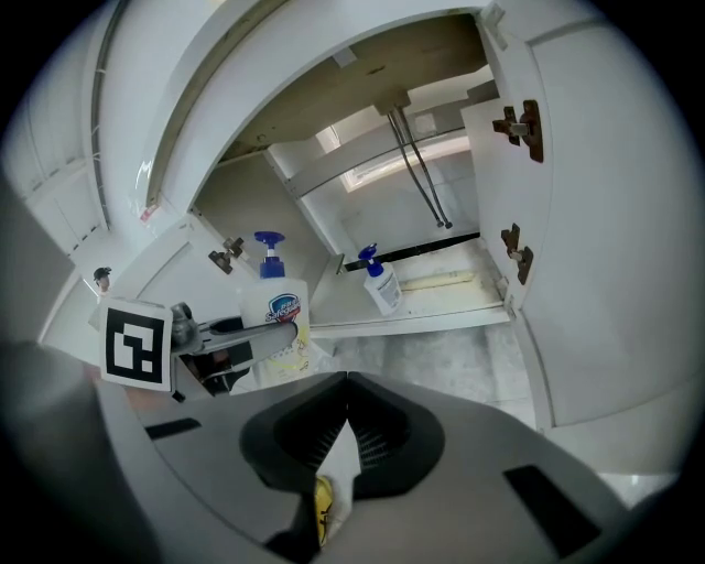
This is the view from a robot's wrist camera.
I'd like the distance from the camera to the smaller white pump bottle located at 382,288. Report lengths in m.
0.341 meters.
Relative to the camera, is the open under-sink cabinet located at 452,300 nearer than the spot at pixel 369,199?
Yep.
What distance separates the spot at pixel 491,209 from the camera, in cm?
27.8 centimeters.
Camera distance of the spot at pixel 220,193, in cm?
33.5 centimeters.
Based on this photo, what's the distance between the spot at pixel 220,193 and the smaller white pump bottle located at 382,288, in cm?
47.4 centimeters.
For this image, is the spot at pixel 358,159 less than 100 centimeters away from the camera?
Yep.
